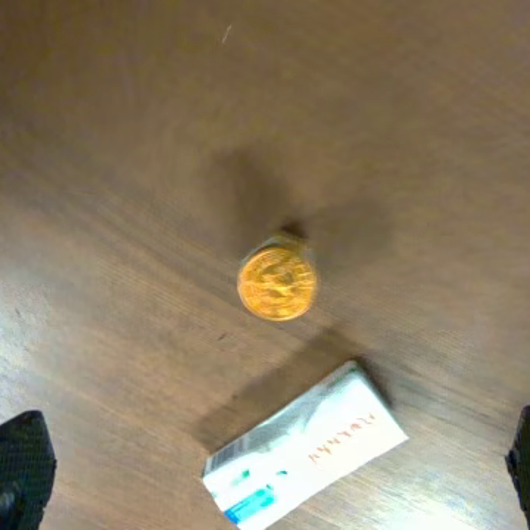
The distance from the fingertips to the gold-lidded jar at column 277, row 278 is 15.3 centimeters.
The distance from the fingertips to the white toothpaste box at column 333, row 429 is 20.0 centimeters.
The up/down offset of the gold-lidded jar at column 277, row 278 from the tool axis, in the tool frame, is 4.2 centimeters down.
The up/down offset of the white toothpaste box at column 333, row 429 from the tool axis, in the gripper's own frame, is 13.9 centimeters down.
